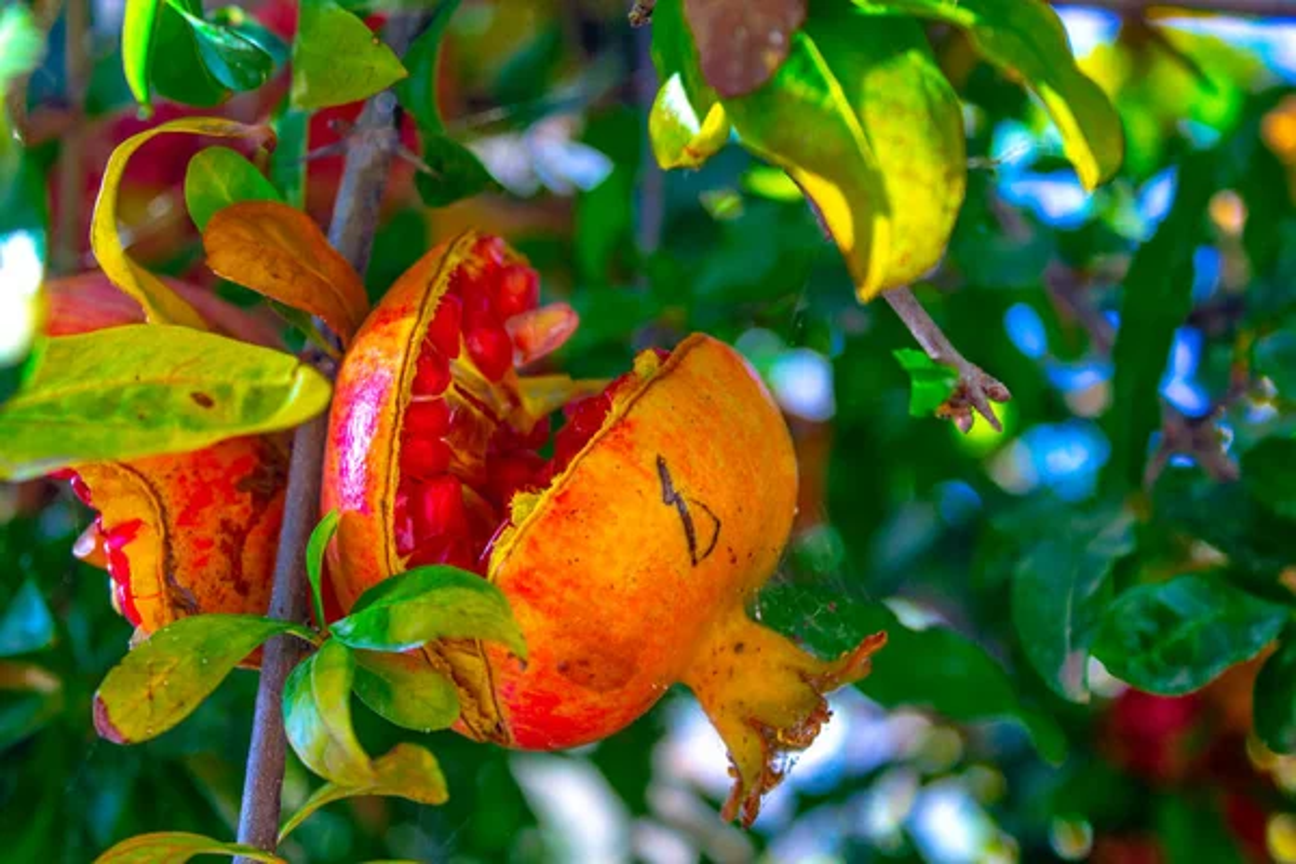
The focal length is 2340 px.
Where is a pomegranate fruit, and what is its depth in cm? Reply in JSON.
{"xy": [577, 519], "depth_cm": 35.5}
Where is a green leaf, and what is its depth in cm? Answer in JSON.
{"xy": [1156, 318], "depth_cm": 51.8}
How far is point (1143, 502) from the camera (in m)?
0.52
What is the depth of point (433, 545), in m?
0.38
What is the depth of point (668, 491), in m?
0.36
